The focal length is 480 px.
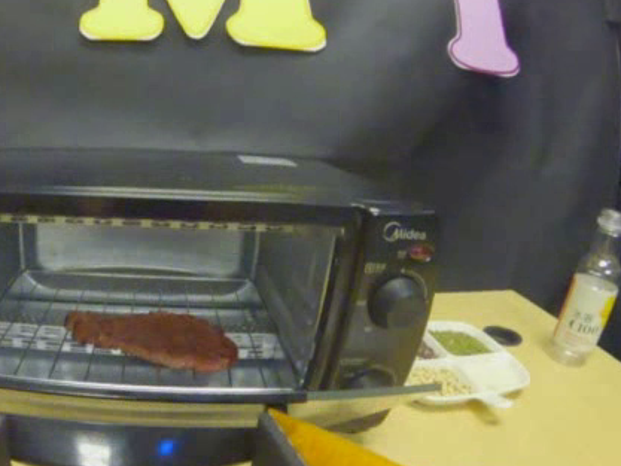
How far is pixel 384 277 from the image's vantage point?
294 mm

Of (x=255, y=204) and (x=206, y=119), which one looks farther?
(x=206, y=119)

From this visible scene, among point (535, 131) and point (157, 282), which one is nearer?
point (157, 282)

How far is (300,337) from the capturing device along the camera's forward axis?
0.341 meters

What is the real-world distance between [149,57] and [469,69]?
21.27 inches

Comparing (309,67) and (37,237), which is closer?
(37,237)

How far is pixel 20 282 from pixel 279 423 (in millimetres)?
390

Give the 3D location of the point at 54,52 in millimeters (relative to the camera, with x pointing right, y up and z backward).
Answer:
(-340, 301, -562)

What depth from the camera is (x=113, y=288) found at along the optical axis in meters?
0.454

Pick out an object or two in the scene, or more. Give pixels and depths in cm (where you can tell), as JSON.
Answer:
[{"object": "black toaster oven", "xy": [364, 253], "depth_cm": 28.5}, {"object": "small clear bottle", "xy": [588, 291]}]

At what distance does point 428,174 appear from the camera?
2.596 ft

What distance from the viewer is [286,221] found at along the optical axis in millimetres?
269

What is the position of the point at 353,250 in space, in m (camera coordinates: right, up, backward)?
(0.027, -0.012, -0.288)

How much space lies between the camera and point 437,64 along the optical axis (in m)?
0.751

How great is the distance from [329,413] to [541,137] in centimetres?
77.6

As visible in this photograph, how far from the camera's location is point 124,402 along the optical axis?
0.950 feet

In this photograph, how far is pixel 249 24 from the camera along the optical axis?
650 millimetres

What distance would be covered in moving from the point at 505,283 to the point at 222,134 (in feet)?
2.080
